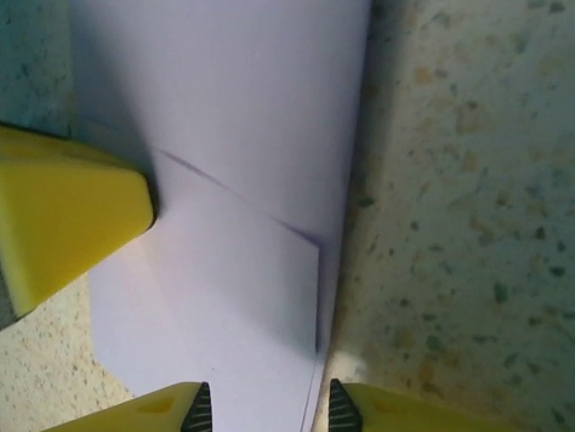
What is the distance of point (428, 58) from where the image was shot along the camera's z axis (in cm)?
7.2

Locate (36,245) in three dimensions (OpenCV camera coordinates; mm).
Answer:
(-54, 6, 99)

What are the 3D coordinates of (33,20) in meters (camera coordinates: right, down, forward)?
(-0.077, -0.060, 0.141)

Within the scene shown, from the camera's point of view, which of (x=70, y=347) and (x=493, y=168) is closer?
(x=493, y=168)

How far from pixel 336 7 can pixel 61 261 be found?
77mm

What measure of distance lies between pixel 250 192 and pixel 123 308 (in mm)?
77

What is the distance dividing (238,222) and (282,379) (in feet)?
0.13

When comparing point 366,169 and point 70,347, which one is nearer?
point 366,169

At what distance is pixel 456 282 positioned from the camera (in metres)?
0.08

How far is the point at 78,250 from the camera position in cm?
10.6

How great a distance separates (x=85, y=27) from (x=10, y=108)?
6.4 cm

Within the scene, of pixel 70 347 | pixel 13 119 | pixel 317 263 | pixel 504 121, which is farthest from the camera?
pixel 70 347

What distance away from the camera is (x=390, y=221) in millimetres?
84

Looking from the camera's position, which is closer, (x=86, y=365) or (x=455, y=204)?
(x=455, y=204)

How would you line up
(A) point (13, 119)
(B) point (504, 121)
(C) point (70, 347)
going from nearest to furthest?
(B) point (504, 121), (A) point (13, 119), (C) point (70, 347)

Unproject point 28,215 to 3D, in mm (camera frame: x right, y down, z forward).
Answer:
(-55, 0, 97)

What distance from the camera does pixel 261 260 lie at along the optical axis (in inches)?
4.17

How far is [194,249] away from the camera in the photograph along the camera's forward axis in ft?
0.40

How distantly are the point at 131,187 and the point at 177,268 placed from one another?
2.6 centimetres

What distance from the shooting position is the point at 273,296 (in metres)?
0.11

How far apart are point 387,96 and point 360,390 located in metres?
0.05

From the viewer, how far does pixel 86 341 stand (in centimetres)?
18.0

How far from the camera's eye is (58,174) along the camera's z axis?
101 millimetres
